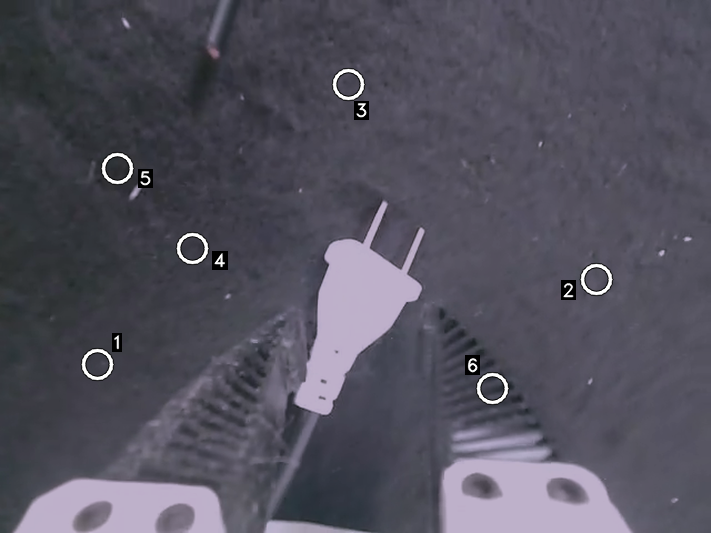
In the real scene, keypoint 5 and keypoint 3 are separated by 2.3 inches, point to point.
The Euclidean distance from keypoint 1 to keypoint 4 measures 1.4 inches.
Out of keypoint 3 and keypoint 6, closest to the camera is keypoint 6.
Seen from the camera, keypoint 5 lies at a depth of 4.6 inches.
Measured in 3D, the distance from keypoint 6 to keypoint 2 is 2.8 inches.
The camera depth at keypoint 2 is 5.9 inches.
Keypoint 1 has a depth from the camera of 4.7 inches.
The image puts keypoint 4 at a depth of 4.8 inches.
